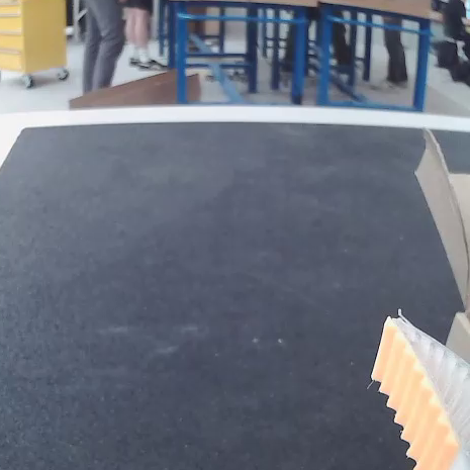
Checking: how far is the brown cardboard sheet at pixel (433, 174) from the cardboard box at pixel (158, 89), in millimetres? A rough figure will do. 3053
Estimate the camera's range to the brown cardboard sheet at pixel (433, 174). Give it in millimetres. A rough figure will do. 343
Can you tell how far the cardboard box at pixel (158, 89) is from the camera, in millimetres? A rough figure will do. 3261
